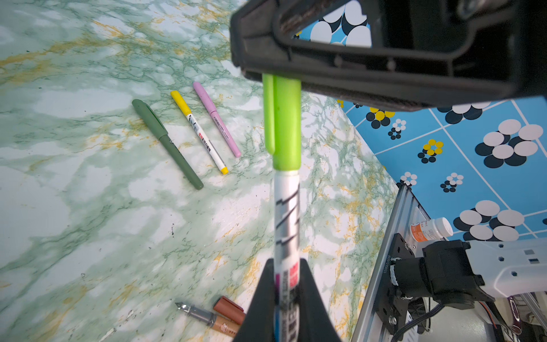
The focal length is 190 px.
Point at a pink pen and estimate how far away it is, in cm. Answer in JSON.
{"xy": [217, 118], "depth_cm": 31.0}
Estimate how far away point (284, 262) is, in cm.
7.2
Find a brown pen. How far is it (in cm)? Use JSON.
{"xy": [220, 324], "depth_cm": 20.0}
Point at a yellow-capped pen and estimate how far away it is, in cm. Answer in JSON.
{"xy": [199, 132], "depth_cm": 28.3}
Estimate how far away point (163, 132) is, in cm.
25.1
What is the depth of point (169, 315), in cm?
19.0
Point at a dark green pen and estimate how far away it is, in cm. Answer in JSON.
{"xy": [167, 143], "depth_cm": 25.0}
